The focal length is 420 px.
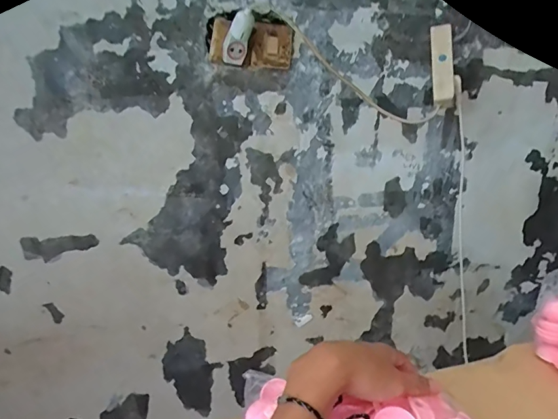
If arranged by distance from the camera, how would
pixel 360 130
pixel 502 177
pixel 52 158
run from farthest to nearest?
pixel 502 177
pixel 360 130
pixel 52 158

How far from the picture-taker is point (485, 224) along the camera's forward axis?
42.14 inches

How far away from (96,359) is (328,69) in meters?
0.818

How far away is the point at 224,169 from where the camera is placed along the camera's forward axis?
0.900m

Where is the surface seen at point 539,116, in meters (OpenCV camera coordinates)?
(0.642, -0.230, 1.033)

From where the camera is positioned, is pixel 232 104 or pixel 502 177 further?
pixel 502 177

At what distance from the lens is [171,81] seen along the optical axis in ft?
2.835

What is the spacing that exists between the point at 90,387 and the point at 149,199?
46.5cm

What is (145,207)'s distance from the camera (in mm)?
882

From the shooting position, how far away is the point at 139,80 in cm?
84.6

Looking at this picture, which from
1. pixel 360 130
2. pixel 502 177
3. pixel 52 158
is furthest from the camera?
pixel 502 177

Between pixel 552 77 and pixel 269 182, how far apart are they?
2.405ft

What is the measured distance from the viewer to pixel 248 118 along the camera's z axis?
88.8cm

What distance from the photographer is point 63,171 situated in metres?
0.841

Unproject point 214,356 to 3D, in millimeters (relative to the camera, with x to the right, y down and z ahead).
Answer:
(-154, 352, 1002)

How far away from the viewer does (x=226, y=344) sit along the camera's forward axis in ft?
3.286

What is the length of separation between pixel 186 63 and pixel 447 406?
0.763 metres

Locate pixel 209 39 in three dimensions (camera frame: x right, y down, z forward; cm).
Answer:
(-14.3, -35.0, 86.2)

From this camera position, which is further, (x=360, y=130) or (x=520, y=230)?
(x=520, y=230)

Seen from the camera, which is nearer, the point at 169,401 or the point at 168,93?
the point at 168,93

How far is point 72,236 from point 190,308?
299mm

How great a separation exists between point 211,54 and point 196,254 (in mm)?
425

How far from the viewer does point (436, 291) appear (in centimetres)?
109.2
